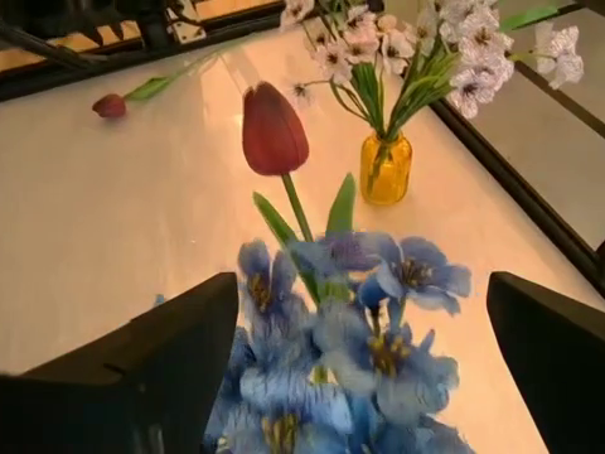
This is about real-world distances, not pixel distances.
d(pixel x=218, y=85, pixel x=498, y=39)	58.6 cm.
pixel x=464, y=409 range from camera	38.5 cm.
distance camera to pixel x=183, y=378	7.6 cm.
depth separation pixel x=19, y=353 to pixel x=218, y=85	27.4 cm.
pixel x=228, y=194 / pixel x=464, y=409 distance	39.4 cm.
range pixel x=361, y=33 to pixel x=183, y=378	29.0 cm.
